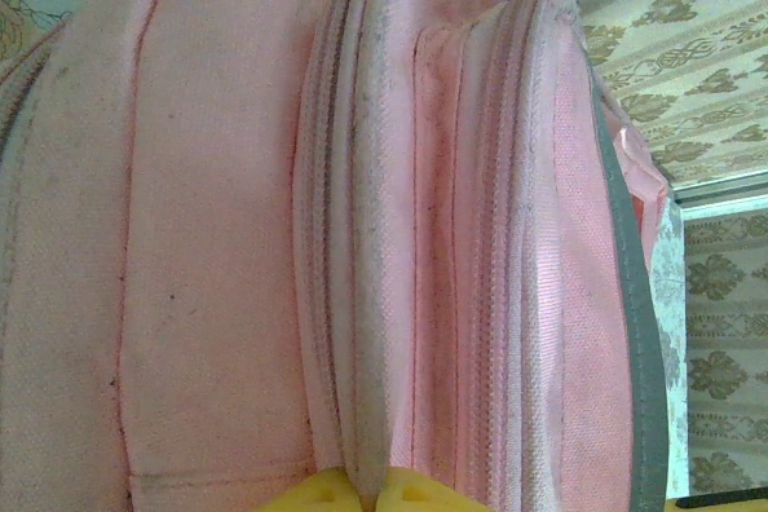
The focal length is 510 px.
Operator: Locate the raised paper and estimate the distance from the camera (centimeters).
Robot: not in this picture
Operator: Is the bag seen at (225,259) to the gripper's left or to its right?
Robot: left
